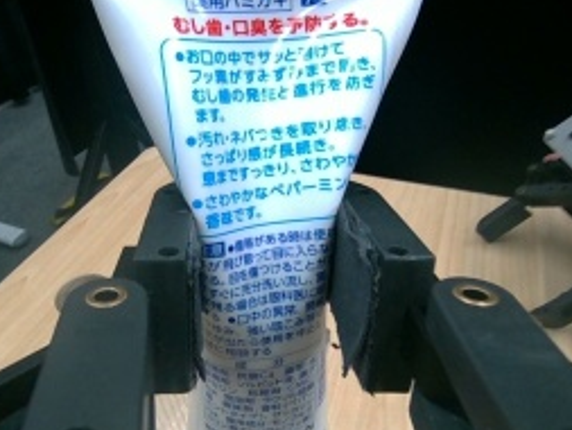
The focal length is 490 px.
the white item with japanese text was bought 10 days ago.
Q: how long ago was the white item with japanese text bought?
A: it was bought 10 days ago.
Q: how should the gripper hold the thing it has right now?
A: grip it gently so the soft tube doesn't get squeezed out.
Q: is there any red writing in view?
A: yes, near the top
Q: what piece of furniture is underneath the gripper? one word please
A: table
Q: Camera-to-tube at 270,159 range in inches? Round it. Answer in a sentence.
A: The range from the camera to the tube at 270,159 is 4 in.
